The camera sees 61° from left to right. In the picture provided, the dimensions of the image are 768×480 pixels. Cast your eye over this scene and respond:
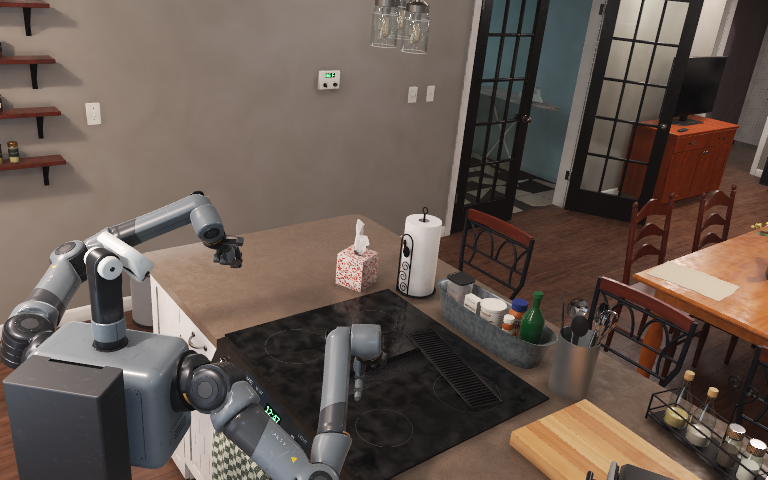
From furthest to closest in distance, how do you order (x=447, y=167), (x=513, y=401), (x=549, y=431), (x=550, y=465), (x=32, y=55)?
(x=447, y=167), (x=32, y=55), (x=513, y=401), (x=549, y=431), (x=550, y=465)

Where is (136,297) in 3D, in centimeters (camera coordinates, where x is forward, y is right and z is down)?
(370.9, -140.3, 32.6)

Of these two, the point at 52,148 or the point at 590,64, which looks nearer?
the point at 52,148

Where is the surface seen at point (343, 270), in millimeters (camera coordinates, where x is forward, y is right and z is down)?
(2474, -153, 115)

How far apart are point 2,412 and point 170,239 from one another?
131.3 cm

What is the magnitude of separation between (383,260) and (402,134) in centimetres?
221.1

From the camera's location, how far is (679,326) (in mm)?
2450

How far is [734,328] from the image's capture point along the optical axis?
2.974 meters

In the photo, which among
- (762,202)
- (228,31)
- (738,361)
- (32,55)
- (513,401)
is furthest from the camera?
(762,202)

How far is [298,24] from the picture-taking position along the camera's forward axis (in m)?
3.951

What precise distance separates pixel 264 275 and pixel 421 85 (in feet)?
8.631

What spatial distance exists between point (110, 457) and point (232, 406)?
0.235 m

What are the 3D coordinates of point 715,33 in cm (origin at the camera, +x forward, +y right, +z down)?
(695.4, 352.2, -219.4)

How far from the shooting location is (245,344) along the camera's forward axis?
2064 mm

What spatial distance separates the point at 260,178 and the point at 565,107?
392.5 cm

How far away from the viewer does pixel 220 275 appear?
8.180 ft

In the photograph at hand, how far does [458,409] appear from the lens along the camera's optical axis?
73.07 inches

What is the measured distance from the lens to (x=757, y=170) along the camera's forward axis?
8.149 metres

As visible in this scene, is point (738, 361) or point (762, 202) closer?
point (738, 361)

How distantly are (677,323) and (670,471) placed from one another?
93.7 centimetres

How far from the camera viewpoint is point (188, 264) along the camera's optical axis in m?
2.554

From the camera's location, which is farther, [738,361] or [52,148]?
[738,361]

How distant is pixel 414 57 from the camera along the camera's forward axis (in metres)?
4.588
